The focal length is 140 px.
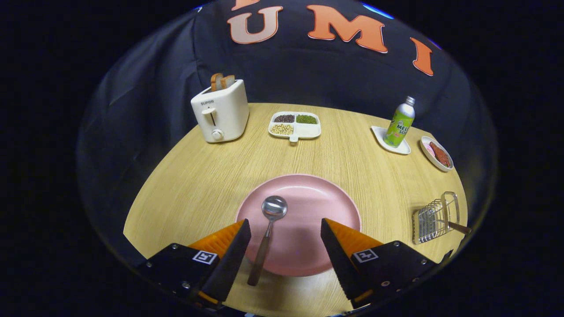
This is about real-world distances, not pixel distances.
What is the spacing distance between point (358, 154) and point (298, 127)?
19.9 cm

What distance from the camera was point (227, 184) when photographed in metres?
0.290

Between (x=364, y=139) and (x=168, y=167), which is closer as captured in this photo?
(x=168, y=167)

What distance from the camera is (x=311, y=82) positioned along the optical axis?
1.884 ft

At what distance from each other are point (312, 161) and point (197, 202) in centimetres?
28.1

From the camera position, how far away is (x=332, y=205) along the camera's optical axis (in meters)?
0.244

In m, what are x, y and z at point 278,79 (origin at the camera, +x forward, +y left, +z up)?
(0.598, 0.037, 0.486)

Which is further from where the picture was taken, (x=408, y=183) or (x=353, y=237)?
(x=408, y=183)

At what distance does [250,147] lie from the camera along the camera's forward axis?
38.0 cm

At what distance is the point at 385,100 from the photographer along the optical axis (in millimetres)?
522

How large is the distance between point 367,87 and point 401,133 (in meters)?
0.361

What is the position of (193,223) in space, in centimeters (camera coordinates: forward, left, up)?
(21.5, 17.9, -13.2)

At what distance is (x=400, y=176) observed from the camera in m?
0.290

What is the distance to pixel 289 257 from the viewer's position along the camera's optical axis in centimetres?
17.9

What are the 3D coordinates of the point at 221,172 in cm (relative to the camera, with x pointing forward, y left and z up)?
(31.5, 15.0, -2.3)

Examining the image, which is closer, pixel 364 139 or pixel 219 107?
pixel 219 107

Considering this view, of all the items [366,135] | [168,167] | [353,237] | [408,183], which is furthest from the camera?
[366,135]

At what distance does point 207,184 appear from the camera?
0.289m

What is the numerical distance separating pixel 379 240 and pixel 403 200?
13.0cm

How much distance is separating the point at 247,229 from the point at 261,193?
0.387 feet

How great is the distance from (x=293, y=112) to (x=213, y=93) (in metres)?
0.299

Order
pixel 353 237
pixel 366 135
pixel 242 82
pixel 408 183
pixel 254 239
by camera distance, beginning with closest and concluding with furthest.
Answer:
1. pixel 353 237
2. pixel 254 239
3. pixel 408 183
4. pixel 242 82
5. pixel 366 135

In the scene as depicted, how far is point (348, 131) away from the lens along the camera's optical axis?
0.439 metres
